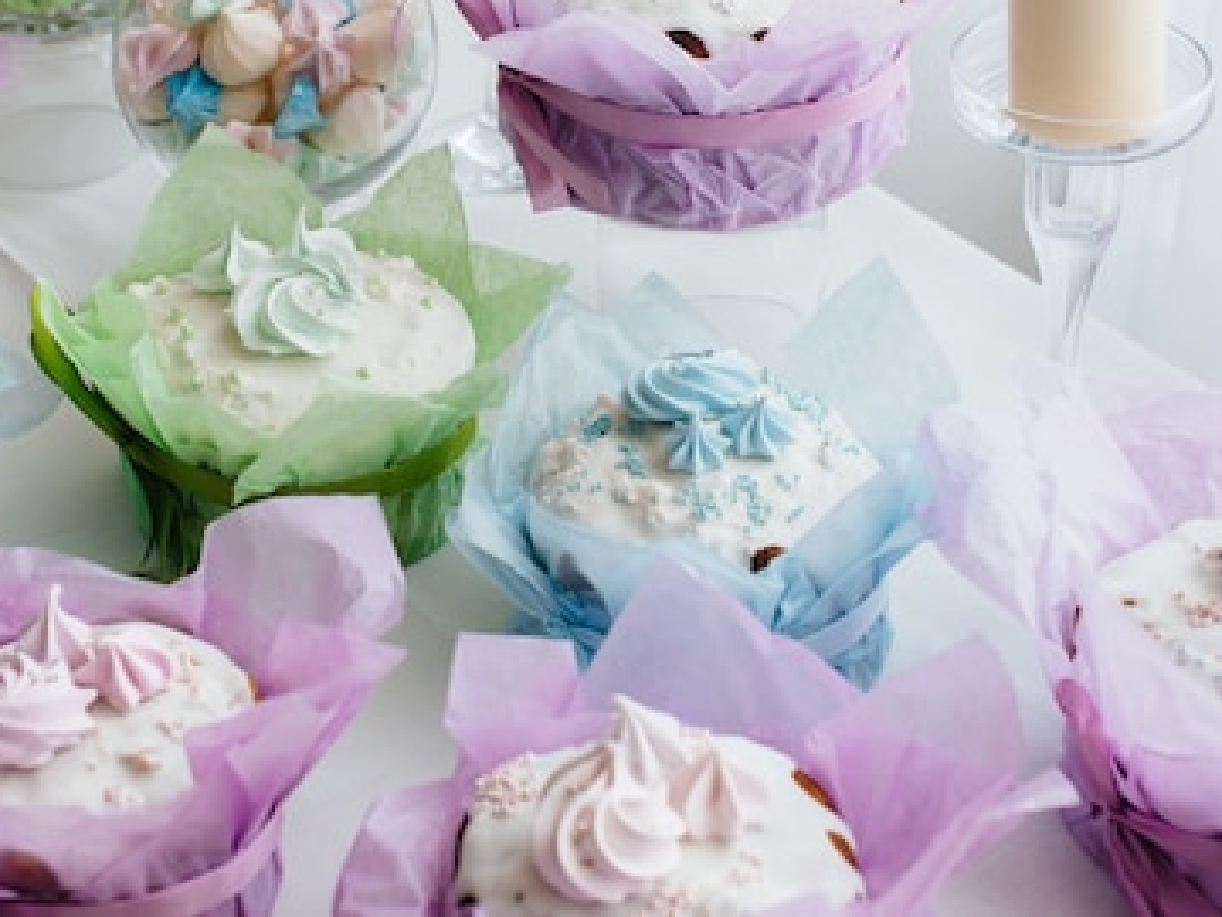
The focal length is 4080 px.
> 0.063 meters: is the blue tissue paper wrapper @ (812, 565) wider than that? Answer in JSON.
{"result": true}
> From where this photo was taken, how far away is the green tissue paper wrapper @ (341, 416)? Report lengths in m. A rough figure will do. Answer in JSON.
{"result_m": 1.4}
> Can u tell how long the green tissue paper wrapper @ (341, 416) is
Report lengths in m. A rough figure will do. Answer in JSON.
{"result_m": 0.2}
